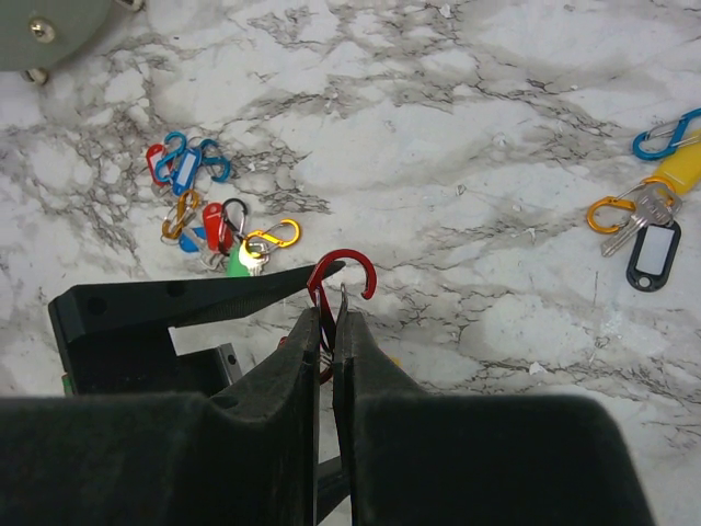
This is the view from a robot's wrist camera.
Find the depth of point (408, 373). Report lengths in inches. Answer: 12.1 in
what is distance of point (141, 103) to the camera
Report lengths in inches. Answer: 17.6 in
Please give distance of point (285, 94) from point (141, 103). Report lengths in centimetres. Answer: 17.3 cm
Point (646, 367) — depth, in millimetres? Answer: 258 mm
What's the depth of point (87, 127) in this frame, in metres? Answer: 0.471 m
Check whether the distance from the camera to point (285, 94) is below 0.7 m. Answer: yep
